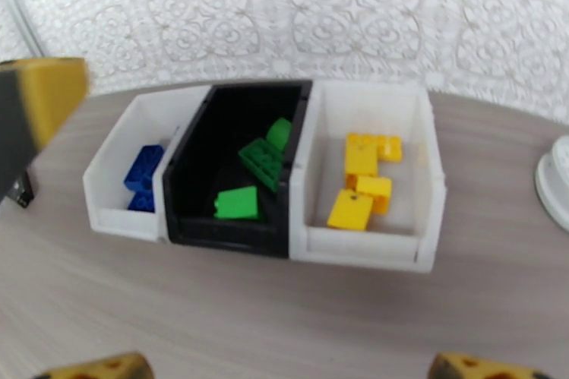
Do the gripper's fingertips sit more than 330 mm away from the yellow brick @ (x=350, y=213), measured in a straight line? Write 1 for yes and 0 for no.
0
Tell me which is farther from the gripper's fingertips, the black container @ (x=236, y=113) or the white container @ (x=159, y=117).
white container
